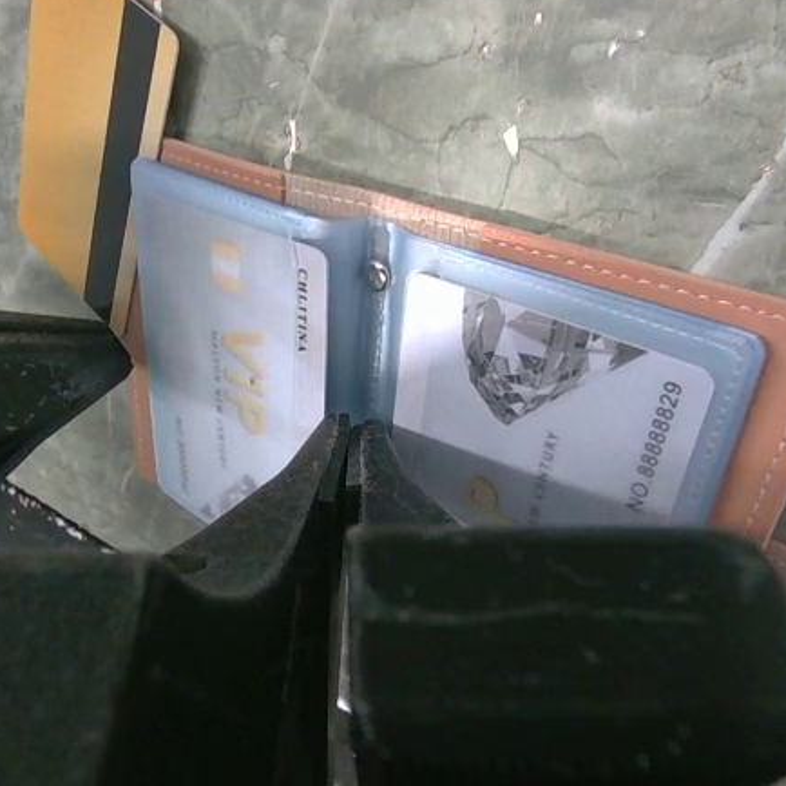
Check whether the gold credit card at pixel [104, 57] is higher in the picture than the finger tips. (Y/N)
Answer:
Y.
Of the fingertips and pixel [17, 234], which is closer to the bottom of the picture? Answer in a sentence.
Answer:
The fingertips are nearer the bottom of the picture than pixel [17, 234].
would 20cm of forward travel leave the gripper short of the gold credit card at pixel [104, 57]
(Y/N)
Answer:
N
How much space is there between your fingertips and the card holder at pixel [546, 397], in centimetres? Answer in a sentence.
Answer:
The gap between the jaw tips and the card holder at pixel [546, 397] is about 4.2cm.
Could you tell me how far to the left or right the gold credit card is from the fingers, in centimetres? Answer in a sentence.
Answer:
The sideways correction needed to align the end effector with the gold credit card is 6.1cm to the left.
